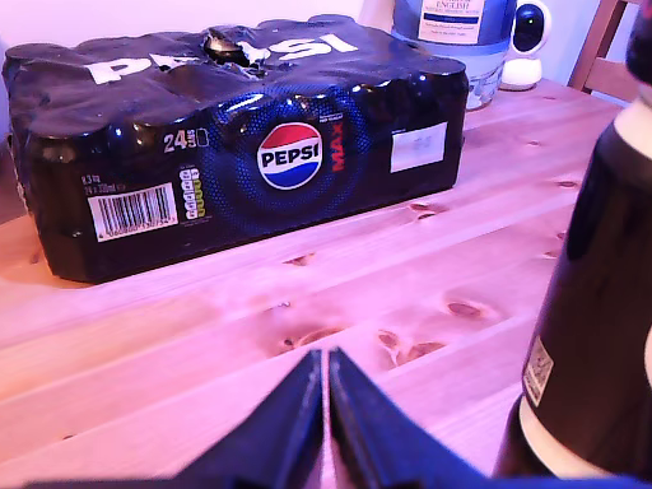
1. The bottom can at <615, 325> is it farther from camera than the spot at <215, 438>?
Nope.
